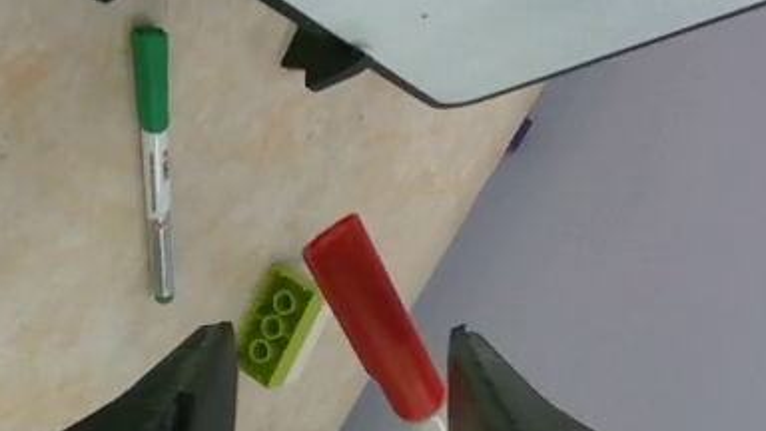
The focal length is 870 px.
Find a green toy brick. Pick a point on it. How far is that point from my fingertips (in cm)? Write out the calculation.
Where the fingertips would meet: at (333, 351), depth: about 14.9 cm
Green toy brick: at (286, 314), depth: about 49.2 cm
Ahead = object depth - fingertip depth = 49.2 - 14.9 = 34.3 cm
Right of the fingertips: about -2.7 cm
Down from the fingertips: about 2.3 cm
Total distance = sqrt(ahead^2 + right^2 + down^2) = sqrt(34.3^2 + (-2.7)^2 + 2.3^2) = 34.5 cm
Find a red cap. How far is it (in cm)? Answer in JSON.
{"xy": [346, 264], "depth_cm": 15.1}
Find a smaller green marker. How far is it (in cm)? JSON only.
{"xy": [146, 38], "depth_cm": 29.4}
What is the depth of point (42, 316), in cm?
33.6
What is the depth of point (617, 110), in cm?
81.9
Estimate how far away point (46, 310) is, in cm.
33.6
